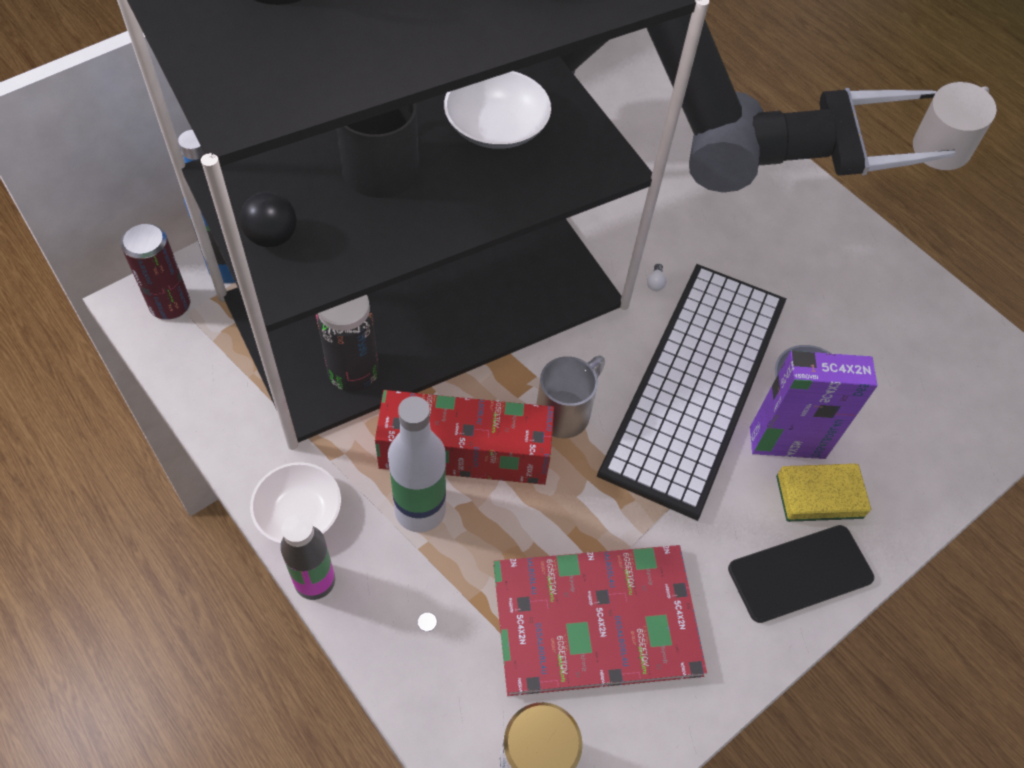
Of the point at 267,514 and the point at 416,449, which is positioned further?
the point at 267,514

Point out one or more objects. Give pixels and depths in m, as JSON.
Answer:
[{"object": "bulb", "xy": [656, 278], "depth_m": 1.311}, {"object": "jar", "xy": [349, 344], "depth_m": 1.116}]

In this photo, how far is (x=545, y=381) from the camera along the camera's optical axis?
1.191m

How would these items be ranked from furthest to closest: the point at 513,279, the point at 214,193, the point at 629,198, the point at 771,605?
the point at 629,198 → the point at 513,279 → the point at 771,605 → the point at 214,193

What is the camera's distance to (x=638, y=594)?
1.087 metres

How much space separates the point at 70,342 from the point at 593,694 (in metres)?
1.618

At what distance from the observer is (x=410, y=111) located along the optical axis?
104.3 centimetres

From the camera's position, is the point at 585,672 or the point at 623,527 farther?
the point at 623,527

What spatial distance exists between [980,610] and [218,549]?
1529mm

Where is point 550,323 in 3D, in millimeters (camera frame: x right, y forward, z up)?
(50, 1279, 79)

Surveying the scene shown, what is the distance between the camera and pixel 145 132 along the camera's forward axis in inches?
48.59

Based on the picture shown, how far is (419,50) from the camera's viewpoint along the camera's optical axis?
2.790ft

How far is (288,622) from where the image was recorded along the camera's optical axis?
1876 mm

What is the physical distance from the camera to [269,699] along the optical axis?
1799 mm

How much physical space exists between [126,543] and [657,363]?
48.26 inches

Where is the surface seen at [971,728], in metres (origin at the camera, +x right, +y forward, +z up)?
(0.864, 1.839, -0.648)

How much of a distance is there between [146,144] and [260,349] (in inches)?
16.92

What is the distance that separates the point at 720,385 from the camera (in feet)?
4.053
